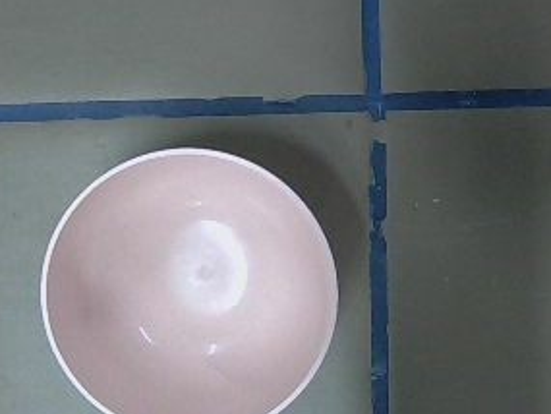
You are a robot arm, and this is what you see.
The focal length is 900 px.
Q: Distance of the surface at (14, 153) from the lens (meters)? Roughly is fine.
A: approximately 0.52 metres
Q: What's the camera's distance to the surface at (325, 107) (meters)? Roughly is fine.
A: approximately 0.51 metres
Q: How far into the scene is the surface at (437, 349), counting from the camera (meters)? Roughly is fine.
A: approximately 0.52 metres
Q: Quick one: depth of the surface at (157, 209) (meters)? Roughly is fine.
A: approximately 0.50 metres
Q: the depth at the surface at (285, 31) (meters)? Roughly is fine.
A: approximately 0.50 metres
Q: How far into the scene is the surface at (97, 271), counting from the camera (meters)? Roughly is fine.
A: approximately 0.49 metres
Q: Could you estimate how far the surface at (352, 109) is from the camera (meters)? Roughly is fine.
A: approximately 0.51 metres
